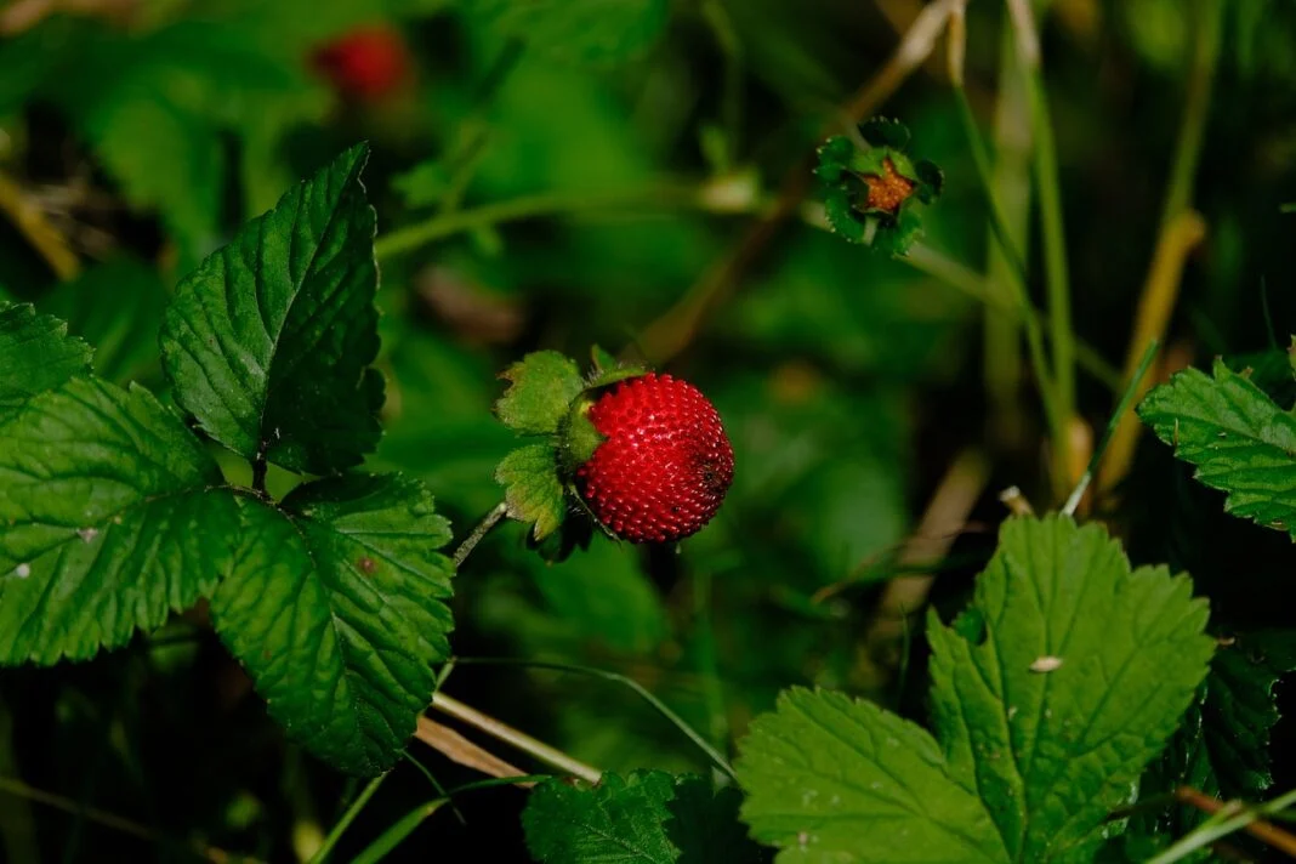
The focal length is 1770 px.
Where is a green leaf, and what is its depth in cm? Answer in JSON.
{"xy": [285, 329], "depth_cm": 13.0}
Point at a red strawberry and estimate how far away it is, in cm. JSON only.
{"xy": [655, 460], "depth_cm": 13.0}
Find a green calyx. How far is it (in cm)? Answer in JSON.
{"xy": [552, 443], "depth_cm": 13.4}
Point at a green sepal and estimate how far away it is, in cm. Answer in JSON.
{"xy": [533, 488], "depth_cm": 13.2}
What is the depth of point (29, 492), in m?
0.121
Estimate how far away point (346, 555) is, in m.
0.126
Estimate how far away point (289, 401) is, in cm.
13.0
